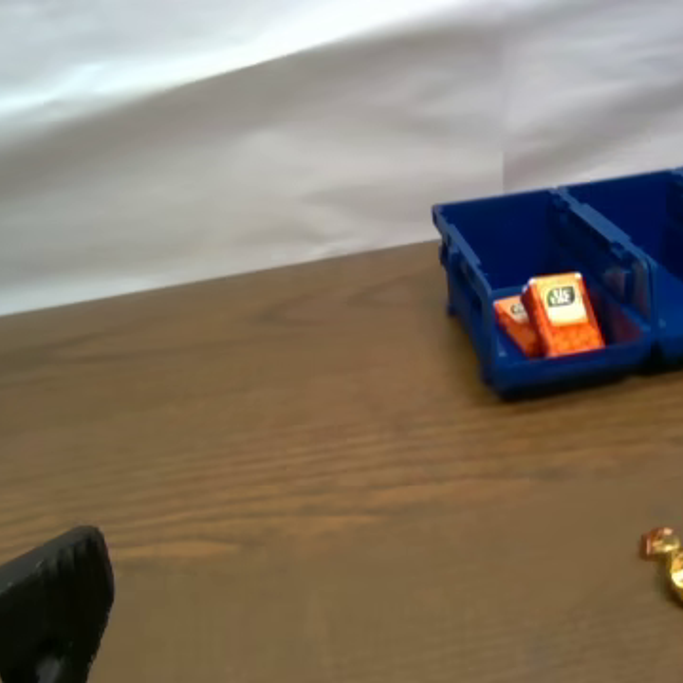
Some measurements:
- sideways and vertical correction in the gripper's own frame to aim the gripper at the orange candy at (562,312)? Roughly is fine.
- right 9 centimeters, down 8 centimeters
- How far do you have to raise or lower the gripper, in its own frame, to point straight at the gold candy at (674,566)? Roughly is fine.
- down 13 centimeters
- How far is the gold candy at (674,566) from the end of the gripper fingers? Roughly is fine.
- 22 centimeters
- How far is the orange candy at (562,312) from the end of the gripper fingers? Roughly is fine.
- 32 centimeters
